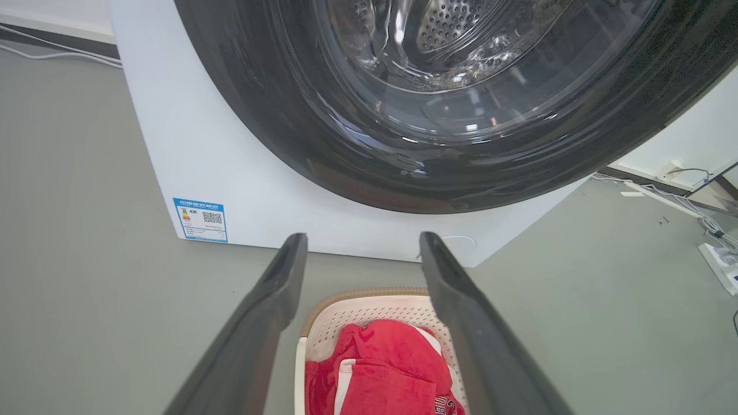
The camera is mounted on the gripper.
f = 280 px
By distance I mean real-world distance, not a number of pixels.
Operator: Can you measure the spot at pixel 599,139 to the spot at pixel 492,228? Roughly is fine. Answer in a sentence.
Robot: The actual distance between the spot at pixel 599,139 and the spot at pixel 492,228 is close to 22 cm.
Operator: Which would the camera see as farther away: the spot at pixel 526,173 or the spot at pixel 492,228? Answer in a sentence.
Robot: Of the spot at pixel 526,173 and the spot at pixel 492,228, the camera is farther from the spot at pixel 492,228.
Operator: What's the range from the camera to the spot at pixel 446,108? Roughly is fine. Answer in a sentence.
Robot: The spot at pixel 446,108 lies at roughly 31 cm from the camera.
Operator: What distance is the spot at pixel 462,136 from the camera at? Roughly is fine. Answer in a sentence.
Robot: The spot at pixel 462,136 lies at roughly 32 cm from the camera.
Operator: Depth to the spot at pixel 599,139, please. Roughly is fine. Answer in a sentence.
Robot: Looking through the camera, the spot at pixel 599,139 is about 30 cm away.
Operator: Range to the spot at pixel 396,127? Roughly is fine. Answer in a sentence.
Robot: The spot at pixel 396,127 has a depth from the camera of 30 cm.
